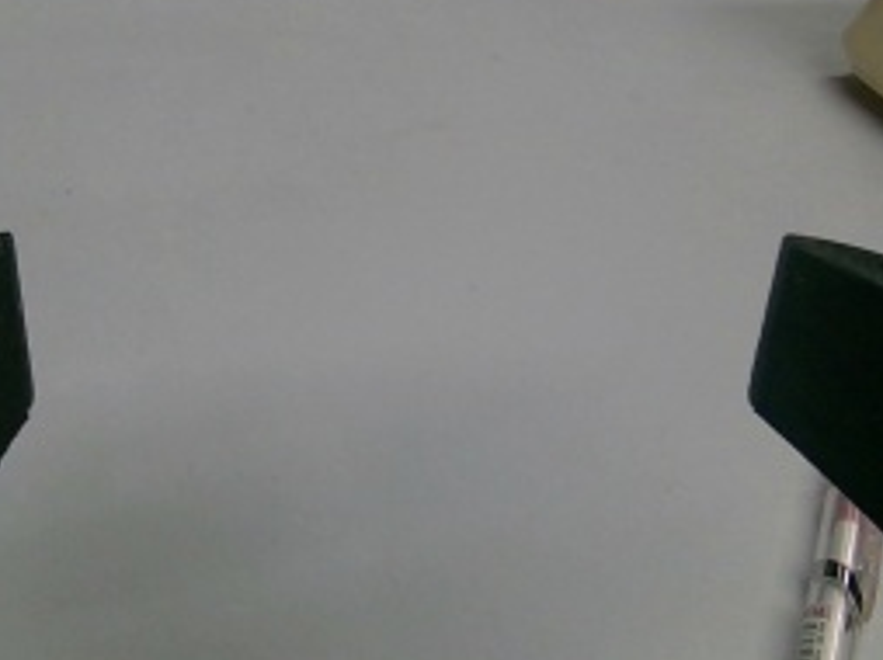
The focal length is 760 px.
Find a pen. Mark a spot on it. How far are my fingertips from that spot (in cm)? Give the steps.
Where the fingertips would meet: pixel (408, 267), depth ≈ 11.2 cm
Pen: pixel (849, 540), depth ≈ 20.3 cm
Ahead = object depth - fingertip depth = 20.3 - 11.2 = 9.1 cm
Right of the fingertips ≈ 12.8 cm
Down from the fingertips ≈ 7.6 cm
Straight-line distance = √(ahead² + right² + down²) = √(9.1² + 12.8² + 7.6²) = 17.4 cm
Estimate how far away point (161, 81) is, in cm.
27.9
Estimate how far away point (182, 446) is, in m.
0.19
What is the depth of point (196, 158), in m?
0.26
